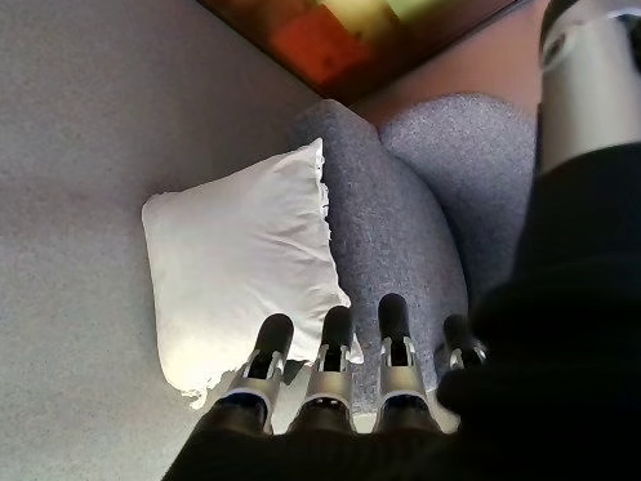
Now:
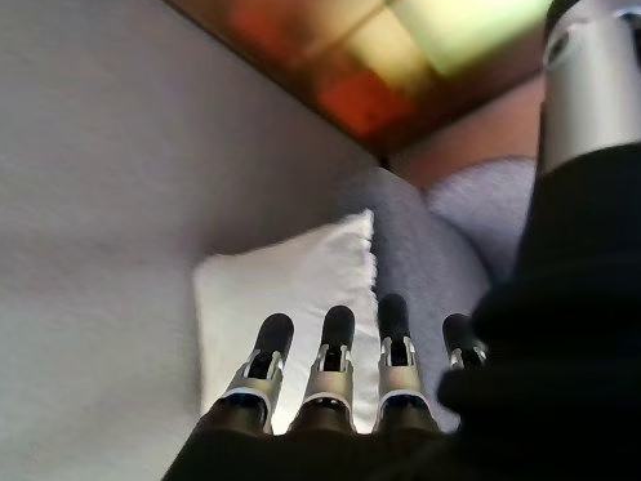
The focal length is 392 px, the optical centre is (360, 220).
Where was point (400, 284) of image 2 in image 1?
[353, 213]
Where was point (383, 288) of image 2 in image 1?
[336, 216]
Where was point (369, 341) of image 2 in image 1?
[322, 266]
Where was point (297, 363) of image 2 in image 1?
[251, 287]
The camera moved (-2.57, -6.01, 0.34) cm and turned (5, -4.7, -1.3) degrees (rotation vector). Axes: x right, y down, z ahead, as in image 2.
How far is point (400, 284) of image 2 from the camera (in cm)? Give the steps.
Match in image 1: (353, 213)
Lens distortion: small
Corrected for the turn = (353, 213) rotated by (-5, 4.7, 1.3) degrees = (385, 247)
Disparity in y = 247 - 284 = -37 px
Pixels from centre = 247 - 220 = 27 px
Depth = (focal length * move down - pixels from centre * move ahead) / disparity = (392 * (-6.01) - 27 * 0.34) / (-37) = (-2355.92 - 9.18) / (-37) = -2365.1 / (-37) = 63.9 cm
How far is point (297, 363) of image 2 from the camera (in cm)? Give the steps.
Match in image 1: (251, 287)
Lens distortion: small
Corrected for the turn = (251, 287) rotated by (-5, 4.7, 1.3) degrees = (281, 319)
Disparity in y = 319 - 363 = -44 px
Pixels from centre = 319 - 220 = 99 px
Depth = (focal length * move down - pixels from centre * move ahead) / disparity = (392 * (-6.01) - 99 * 0.34) / (-44) = (-2355.92 - 33.66) / (-44) = -2389.58 / (-44) = 54.3 cm
